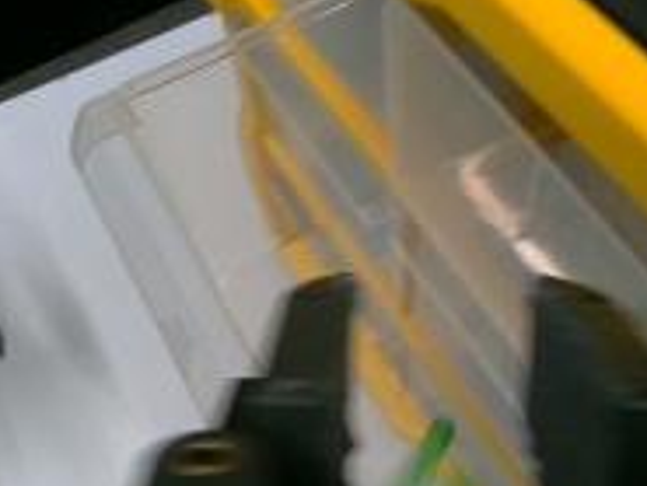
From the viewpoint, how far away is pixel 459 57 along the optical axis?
16.6 centimetres

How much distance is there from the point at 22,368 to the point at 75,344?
33 millimetres

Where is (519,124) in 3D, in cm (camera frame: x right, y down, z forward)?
(4.1, -2.5, 16.0)

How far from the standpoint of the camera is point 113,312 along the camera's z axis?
47.5 centimetres

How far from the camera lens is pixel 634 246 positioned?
5.65 inches

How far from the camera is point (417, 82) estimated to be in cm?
18.6

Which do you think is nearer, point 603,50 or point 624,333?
point 624,333

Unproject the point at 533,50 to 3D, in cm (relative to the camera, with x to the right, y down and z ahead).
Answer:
(4.0, -3.6, 14.2)

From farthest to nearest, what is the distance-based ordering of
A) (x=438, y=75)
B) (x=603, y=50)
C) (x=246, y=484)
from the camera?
1. (x=438, y=75)
2. (x=603, y=50)
3. (x=246, y=484)

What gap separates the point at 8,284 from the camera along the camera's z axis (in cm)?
49.2

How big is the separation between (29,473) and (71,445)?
26mm

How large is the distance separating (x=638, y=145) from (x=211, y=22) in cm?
51.5

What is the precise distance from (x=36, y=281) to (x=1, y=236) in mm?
46

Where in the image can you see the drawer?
(204,211)

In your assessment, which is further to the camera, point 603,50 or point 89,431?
point 89,431

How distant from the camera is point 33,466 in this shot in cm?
42.8

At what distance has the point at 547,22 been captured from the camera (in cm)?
13.9

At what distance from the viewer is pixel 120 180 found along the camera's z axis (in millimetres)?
161
